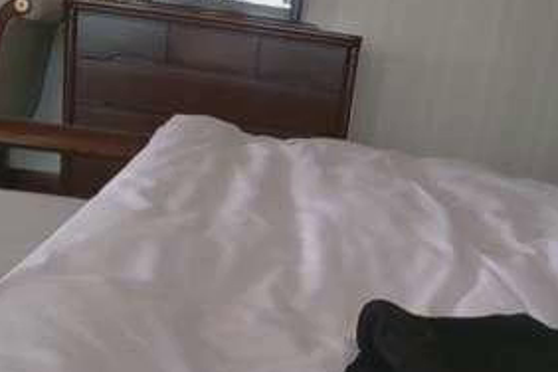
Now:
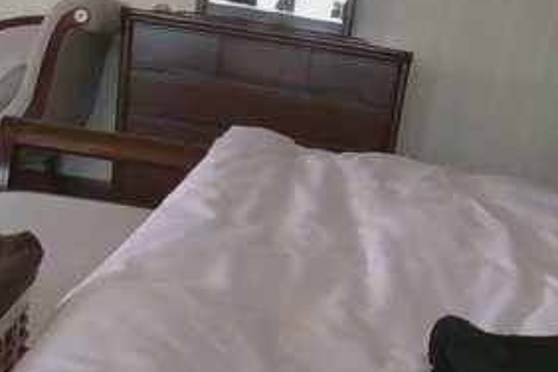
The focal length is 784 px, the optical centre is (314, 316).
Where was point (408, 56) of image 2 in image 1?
[357, 40]
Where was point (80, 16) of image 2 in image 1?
[20, 5]
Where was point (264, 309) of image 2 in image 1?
[189, 299]
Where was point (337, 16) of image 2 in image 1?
[287, 1]
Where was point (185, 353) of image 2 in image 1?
[98, 346]
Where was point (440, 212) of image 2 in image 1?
[381, 196]
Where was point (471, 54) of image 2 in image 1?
[421, 37]
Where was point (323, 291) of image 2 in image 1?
[254, 279]
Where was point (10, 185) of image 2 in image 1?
out of view
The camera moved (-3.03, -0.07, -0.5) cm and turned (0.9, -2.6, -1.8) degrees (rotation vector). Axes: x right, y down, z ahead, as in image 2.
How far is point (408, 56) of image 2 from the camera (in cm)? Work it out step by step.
In image 1: (357, 40)
Lens distortion: small
Corrected for the turn = (357, 40) rotated by (-0.9, 2.6, 1.8) degrees = (401, 55)
Disparity in x = 401 - 408 = -7 px, too small to triangulate
Estimated depth ≈ 302.1 cm
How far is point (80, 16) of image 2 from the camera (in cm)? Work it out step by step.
In image 1: (20, 5)
Lens distortion: small
Corrected for the turn = (20, 5) rotated by (-0.9, 2.6, 1.8) degrees = (71, 16)
Disparity in x = 71 - 80 = -9 px, too small to triangulate
Estimated depth ≈ 269.4 cm
